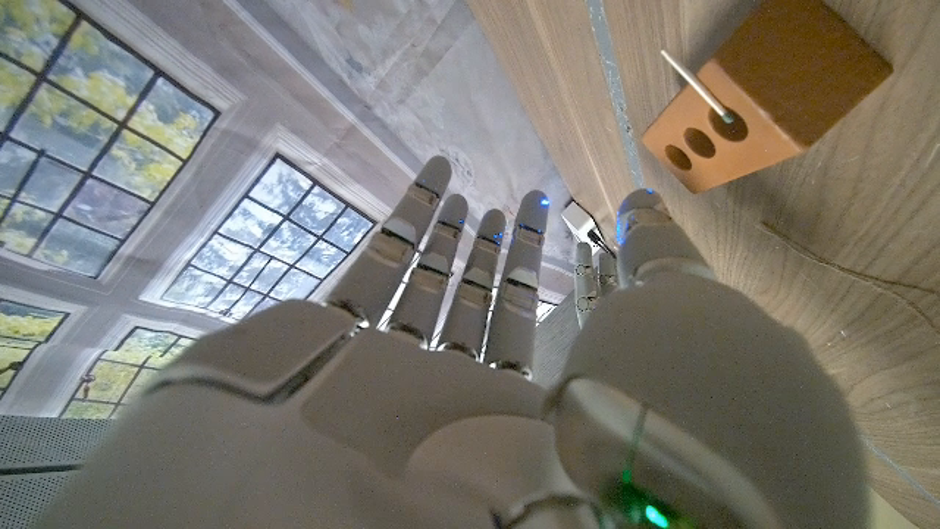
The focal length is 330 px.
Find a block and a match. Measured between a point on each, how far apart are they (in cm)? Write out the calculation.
Block: at (764, 90), depth ≈ 13.6 cm
Match: at (698, 88), depth ≈ 15.4 cm
Difference in the image plane ≈ 1.8 cm
Depth difference = 15.4 - 13.6 = 1.8 cm
Straight-line distance = √(difference in the image plane² + depth difference²) = √(1.8² + 1.8²) = 2.5 cm
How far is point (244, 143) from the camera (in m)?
0.396
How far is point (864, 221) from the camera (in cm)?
18.9
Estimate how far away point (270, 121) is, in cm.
39.6
